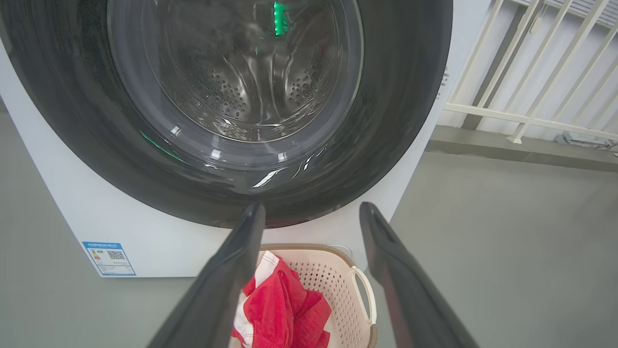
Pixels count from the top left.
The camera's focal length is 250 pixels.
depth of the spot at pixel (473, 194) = 115.7 cm
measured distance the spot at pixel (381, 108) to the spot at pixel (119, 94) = 34.8 cm
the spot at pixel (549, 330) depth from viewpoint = 60.9 cm
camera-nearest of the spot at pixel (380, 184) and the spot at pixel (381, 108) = the spot at pixel (381, 108)
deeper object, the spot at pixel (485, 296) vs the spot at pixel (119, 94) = the spot at pixel (485, 296)
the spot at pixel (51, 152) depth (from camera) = 33.7 cm
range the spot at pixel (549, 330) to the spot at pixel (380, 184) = 71.0 cm
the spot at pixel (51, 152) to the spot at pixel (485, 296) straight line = 102.4 cm
